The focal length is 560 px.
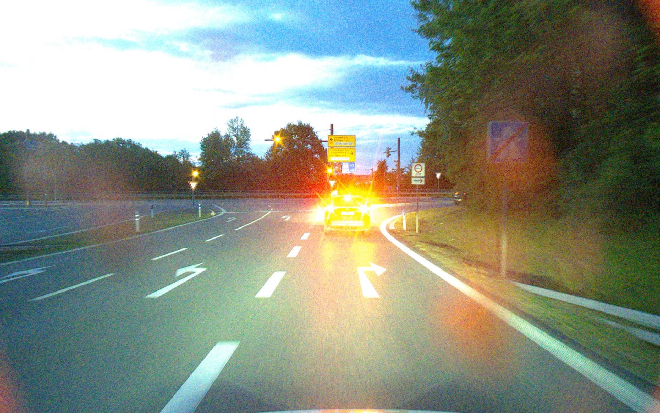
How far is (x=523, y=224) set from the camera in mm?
19188

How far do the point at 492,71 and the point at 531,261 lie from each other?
5465 mm

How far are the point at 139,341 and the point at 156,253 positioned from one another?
37.4ft

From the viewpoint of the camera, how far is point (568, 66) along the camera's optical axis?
558 inches

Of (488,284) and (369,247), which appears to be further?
(369,247)

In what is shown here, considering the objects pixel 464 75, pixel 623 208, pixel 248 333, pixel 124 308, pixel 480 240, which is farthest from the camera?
pixel 480 240

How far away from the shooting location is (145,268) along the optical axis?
13.2 meters

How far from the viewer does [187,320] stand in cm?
745

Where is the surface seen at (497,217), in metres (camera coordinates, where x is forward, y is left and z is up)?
(23.53, -6.89, -0.57)

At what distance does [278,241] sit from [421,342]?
47.9 ft

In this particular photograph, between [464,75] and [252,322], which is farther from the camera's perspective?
[464,75]

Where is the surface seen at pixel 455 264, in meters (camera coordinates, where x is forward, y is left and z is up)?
(13.97, -3.03, -1.46)

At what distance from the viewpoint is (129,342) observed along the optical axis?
632cm

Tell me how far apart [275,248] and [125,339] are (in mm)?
11324

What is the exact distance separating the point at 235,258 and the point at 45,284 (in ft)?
16.5

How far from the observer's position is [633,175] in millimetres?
12076

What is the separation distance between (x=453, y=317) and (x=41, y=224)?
31.3 metres

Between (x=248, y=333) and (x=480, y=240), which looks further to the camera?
(x=480, y=240)

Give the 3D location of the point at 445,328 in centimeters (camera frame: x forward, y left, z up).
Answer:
(695, -138, -150)

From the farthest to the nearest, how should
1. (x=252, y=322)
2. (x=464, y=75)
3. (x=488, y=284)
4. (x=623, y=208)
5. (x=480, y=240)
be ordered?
(x=480, y=240) → (x=464, y=75) → (x=623, y=208) → (x=488, y=284) → (x=252, y=322)

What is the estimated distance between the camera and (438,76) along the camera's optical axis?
1967 cm

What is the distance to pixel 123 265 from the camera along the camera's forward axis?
45.8 feet

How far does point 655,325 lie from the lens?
629 cm
